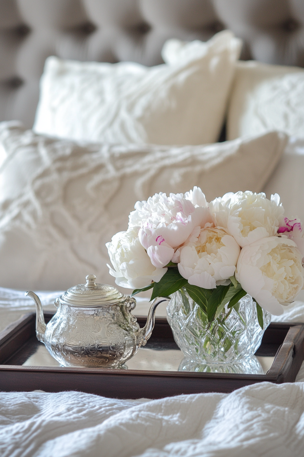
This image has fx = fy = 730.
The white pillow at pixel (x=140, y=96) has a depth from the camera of 2.00 m.
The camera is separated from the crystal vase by 1.12 m.
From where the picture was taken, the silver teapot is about 1.11 m away.
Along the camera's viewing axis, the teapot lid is 1.12 m out.
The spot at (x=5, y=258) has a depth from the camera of 1.65 m.
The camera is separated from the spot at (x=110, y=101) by 2.03 m.
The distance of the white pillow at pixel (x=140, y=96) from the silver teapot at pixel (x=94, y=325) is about 1.03 m.
